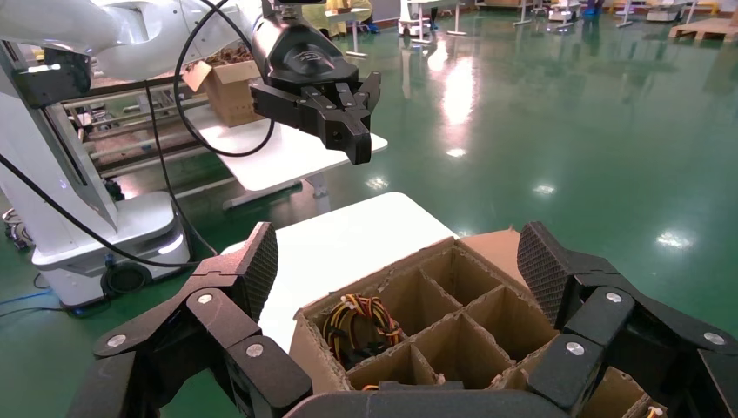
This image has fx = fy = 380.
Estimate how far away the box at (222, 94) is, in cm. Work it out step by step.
Real size ≈ 27.5 cm
Edges: (220, 65), (225, 124)
Size in the image = sqrt((225 - 220)^2 + (124 - 65)^2) = 59 px
Depth = focal length * real size / size in the image = 380 * 27.5 / 59 = 177.1 cm
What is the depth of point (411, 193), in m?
2.544
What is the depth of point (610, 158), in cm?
276.1
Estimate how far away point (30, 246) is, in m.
2.291
